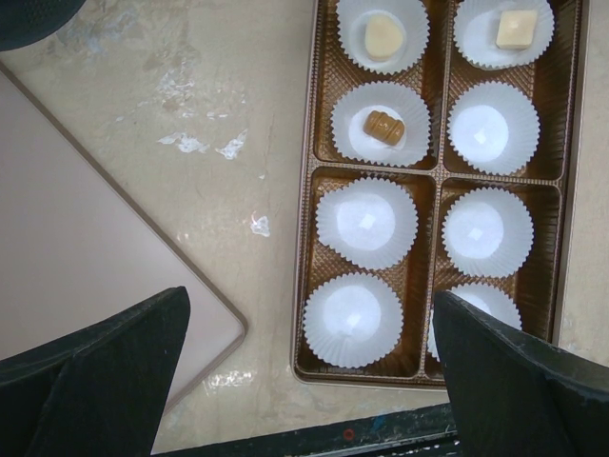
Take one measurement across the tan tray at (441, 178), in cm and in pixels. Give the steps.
Actual size: about 20.0 cm
Edges: (302, 181), (566, 199)
Size in pixels = sqrt((566 - 302)^2 + (199 - 181)^2) = 265 px
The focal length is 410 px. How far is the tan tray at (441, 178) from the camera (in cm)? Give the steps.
Distance = focal length * actual size / size in pixels = 410 * 20.0 / 265 = 30.9 cm
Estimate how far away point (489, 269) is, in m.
0.328
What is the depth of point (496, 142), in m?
0.339
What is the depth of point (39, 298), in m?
0.343
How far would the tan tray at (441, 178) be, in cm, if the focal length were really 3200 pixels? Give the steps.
Distance = focal length * actual size / size in pixels = 3200 * 20.0 / 265 = 241.5 cm
